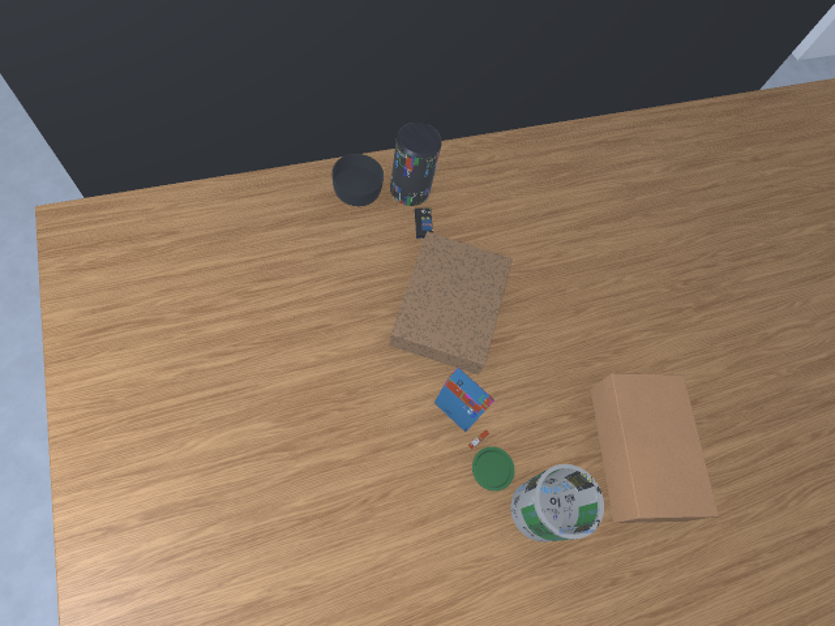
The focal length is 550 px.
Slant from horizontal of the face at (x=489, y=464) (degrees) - 0 deg
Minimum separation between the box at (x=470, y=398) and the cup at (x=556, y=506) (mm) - 95 millimetres
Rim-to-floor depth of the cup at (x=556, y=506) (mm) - 102 millimetres
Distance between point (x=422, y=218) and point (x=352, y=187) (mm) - 123 millimetres
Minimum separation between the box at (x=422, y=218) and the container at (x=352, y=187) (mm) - 61 millimetres
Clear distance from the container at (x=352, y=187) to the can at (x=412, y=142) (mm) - 12 millimetres
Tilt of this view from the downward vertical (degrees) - 26 deg
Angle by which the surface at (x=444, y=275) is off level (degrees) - 0 deg
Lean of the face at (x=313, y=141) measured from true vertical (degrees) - 0 deg
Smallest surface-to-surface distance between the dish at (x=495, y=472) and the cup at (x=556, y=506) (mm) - 11 millimetres
